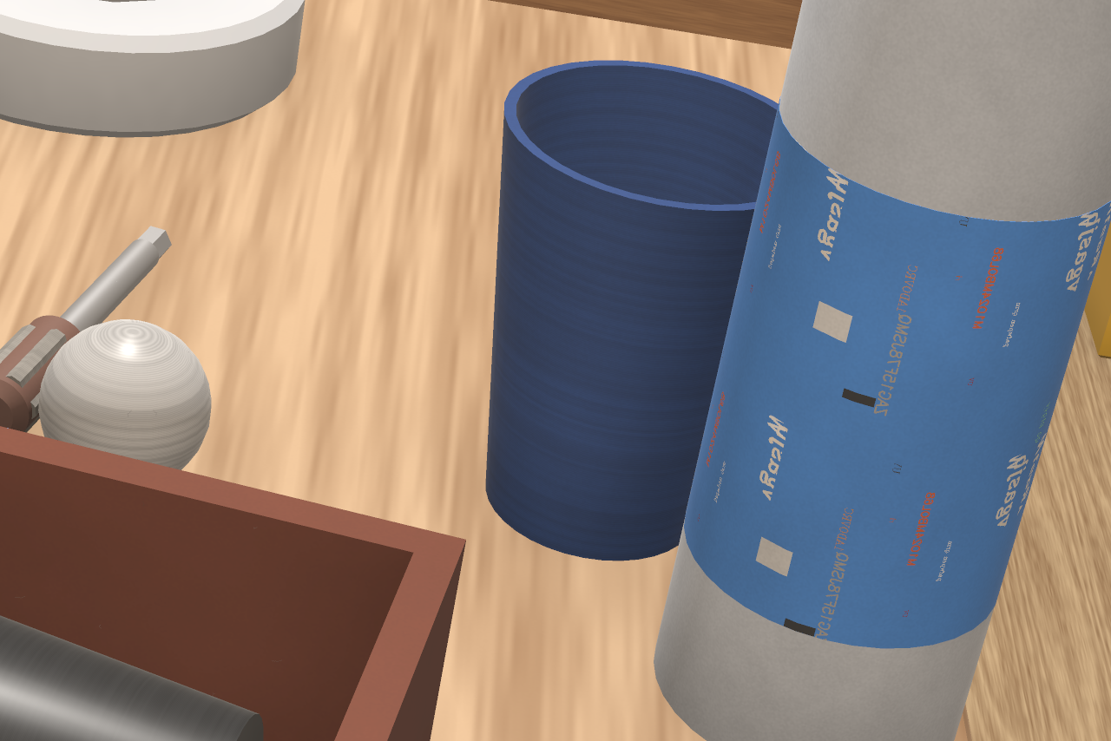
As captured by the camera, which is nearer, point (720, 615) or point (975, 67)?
point (975, 67)

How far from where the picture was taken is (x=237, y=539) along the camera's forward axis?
1.894ft

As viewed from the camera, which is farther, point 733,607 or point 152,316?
point 152,316

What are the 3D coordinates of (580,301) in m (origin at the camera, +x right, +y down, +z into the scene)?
(0.006, -0.017, 0.671)

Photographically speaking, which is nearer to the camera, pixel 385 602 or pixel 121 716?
pixel 121 716

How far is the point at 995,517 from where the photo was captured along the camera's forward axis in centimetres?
62.4

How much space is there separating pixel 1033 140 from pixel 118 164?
37.1 cm

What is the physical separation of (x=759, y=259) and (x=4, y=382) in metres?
0.208

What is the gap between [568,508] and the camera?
0.706 metres

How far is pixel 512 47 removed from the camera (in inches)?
38.66

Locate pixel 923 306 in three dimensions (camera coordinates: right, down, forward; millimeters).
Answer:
(77, -13, 586)

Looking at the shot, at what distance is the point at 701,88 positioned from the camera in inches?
28.23

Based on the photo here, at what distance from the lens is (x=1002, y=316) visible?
0.589 metres

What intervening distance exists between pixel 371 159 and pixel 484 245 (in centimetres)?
6.0

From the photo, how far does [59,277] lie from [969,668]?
291 millimetres

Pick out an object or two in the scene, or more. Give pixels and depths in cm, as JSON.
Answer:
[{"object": "cup", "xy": [614, 296], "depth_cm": 66.7}]

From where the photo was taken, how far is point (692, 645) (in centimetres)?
65.4

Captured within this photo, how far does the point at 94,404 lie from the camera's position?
0.680 metres
